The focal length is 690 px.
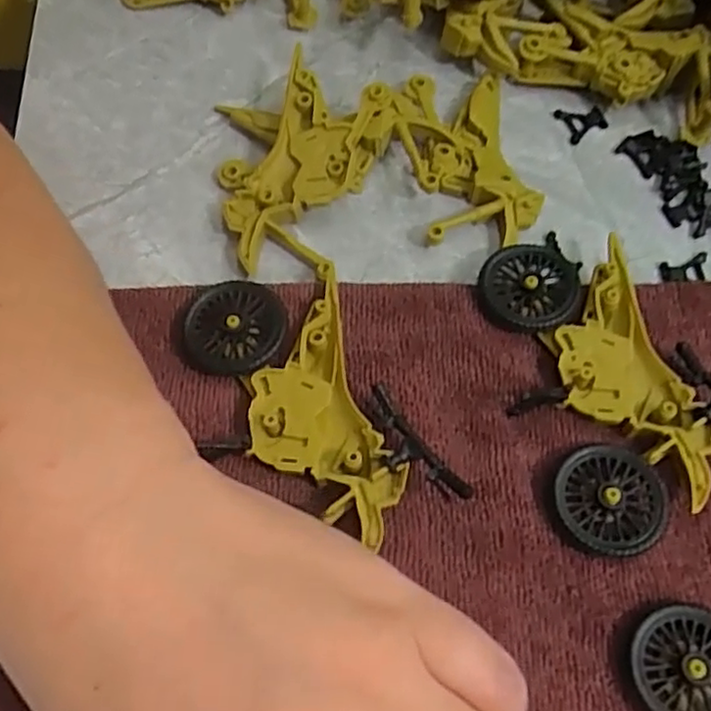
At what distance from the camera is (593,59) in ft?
1.023

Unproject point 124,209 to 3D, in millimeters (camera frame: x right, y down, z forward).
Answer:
(-98, -62, 291)

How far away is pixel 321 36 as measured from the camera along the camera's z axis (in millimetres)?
344

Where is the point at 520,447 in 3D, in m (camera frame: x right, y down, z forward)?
(0.059, 0.033, 0.244)

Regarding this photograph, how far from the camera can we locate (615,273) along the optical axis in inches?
10.44

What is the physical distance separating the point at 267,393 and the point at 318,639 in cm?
11.6

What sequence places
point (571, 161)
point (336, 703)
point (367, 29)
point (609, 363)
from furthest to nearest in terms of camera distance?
point (367, 29) > point (571, 161) > point (609, 363) > point (336, 703)

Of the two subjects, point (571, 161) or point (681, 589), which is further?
point (571, 161)

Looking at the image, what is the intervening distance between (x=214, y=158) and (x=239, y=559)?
21.2 centimetres

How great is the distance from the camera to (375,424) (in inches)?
9.17

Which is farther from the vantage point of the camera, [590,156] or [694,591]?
[590,156]

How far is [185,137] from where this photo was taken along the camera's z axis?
1.020ft

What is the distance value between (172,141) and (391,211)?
105mm

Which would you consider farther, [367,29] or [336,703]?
[367,29]

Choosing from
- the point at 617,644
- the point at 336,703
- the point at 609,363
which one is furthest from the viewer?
the point at 609,363

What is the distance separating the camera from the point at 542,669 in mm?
212

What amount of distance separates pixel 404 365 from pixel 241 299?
6.6cm

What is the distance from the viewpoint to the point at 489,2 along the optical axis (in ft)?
1.027

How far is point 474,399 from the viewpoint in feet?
0.817

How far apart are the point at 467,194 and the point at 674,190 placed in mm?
92

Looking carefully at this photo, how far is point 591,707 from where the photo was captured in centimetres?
20.8

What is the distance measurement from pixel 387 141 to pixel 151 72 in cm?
12.4

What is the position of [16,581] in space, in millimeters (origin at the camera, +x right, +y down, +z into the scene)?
(-65, 43, 132)
